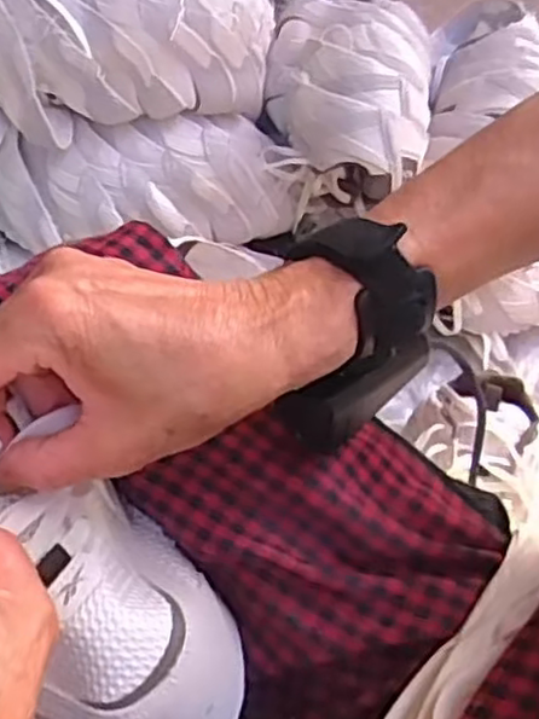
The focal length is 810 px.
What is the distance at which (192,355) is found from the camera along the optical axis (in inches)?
11.08

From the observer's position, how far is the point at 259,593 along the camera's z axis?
0.367 m

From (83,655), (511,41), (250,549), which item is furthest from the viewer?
(511,41)

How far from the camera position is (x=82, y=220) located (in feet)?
2.420

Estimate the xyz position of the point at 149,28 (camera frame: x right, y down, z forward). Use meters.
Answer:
(-0.110, -0.306, 0.706)

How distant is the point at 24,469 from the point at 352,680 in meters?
0.168

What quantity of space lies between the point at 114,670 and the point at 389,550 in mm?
125

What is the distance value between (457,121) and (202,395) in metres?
0.671

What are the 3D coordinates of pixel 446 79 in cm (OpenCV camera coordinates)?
(20.2, -32.2, 92.0)

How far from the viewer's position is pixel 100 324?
0.898 ft

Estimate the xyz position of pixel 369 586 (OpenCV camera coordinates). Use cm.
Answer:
(4.0, 9.3, 35.9)

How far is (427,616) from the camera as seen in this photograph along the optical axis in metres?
0.360

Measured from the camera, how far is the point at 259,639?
37.3 cm

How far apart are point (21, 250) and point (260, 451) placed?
19.07 inches

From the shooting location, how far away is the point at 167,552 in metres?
0.375

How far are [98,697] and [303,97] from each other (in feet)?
1.995

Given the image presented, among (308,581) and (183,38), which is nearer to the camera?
(308,581)

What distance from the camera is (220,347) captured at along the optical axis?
0.932 ft

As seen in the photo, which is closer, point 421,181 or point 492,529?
point 421,181

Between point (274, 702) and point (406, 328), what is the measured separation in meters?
0.180

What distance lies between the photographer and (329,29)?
81.2 centimetres

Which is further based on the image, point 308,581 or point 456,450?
point 456,450

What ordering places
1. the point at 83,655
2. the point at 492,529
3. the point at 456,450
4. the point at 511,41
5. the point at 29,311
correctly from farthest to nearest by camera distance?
the point at 511,41 → the point at 456,450 → the point at 492,529 → the point at 83,655 → the point at 29,311
